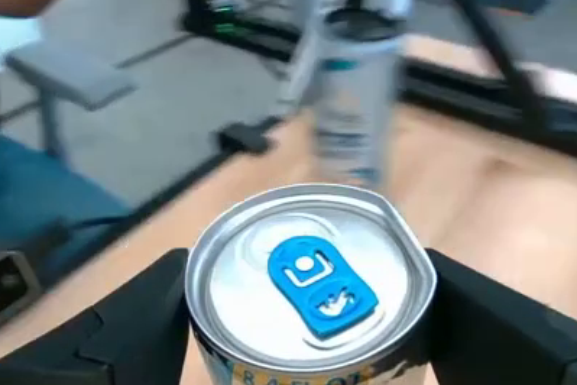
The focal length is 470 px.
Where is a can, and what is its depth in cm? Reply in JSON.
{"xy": [311, 282], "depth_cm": 9.3}
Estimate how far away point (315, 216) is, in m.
0.11
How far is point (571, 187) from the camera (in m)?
0.41
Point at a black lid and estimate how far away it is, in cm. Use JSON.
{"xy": [359, 25], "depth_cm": 30.4}
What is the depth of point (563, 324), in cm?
6.9
